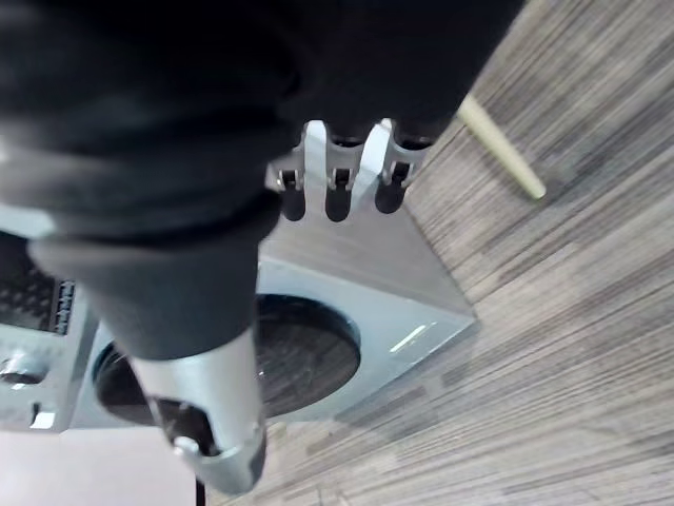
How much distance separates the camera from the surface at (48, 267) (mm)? It's 72mm away.
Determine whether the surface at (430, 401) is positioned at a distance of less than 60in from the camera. Yes.
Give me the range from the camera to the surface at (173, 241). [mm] Maybe 83mm.
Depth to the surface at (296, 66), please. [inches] Close to 2.4in.
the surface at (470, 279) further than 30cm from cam Yes.
